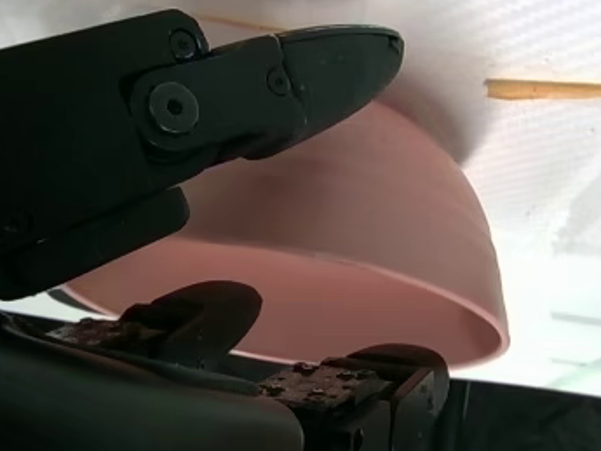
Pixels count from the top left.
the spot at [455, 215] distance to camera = 15.1 cm.
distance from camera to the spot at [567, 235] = 25.0 cm.
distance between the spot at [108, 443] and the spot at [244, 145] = 4.7 cm.
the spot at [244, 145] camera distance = 9.9 cm.
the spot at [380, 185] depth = 14.0 cm.
